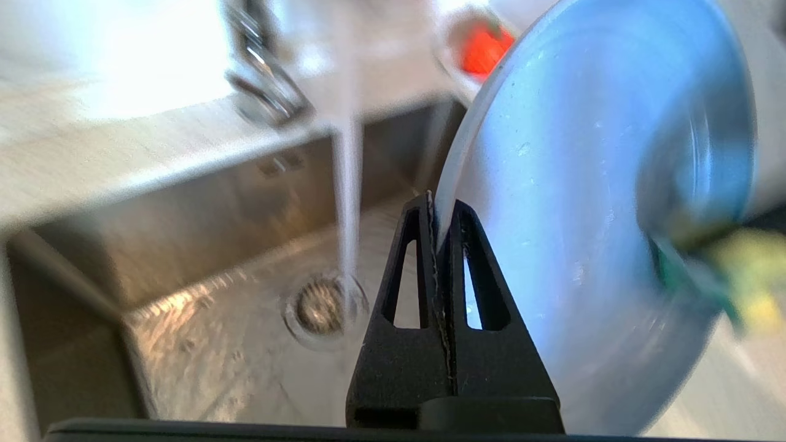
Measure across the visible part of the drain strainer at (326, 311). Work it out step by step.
Real size ≈ 10.2 cm
Edge pixels: (304, 283), (347, 337)
Size in the image = √((347 − 304)² + (337 − 283)²) = 69 px
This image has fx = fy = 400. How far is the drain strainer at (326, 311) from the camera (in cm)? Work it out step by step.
Distance = focal length × real size ÷ size in the image = 400 × 10.2 ÷ 69 = 59.1 cm
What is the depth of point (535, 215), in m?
0.168
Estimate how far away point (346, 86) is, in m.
0.522
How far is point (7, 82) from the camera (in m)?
0.345
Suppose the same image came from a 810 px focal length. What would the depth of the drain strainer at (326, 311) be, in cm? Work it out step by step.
Distance = focal length × real size ÷ size in the image = 810 × 10.2 ÷ 69 = 119.7 cm
